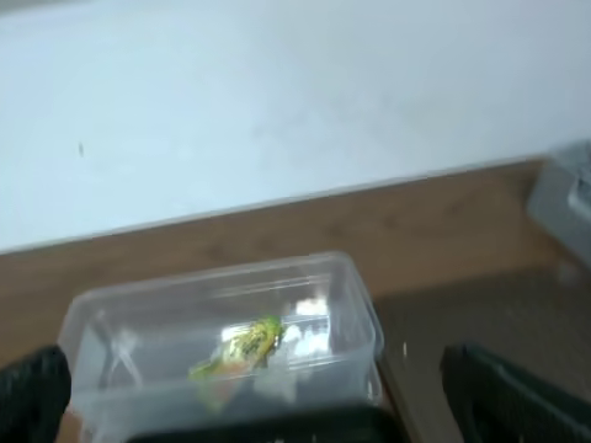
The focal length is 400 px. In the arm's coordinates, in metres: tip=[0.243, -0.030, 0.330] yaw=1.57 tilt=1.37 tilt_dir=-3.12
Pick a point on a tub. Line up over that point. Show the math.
Tub: at (224, 307)
Going straight down, the gripper lands: below the picture
Offset right in the picture ≈ -0.065 m
Offset up in the picture ≈ 0.271 m
Picture right, in the arm's axes = (cos(yaw), sin(yaw)) = (cos(1.57), sin(1.57)) = (0.001, 1.000)
Picture up, in the arm's axes = (-sin(yaw), cos(yaw)) = (-1.000, 0.001)
Move = offset right * picture right + offset up * picture up = -0.065 * (0.001, 1.000) + 0.271 * (-1.000, 0.001) = (-0.271, -0.065) m
Target = tip + move = (0.243, -0.030) + (-0.271, -0.065) = (-0.028, -0.095) m
Length of the move = sqrt((-0.271)^2 + (-0.065)^2) = 0.279 m
Already lined up (within 0.02 m)? 0.279 >= 0.02, so no
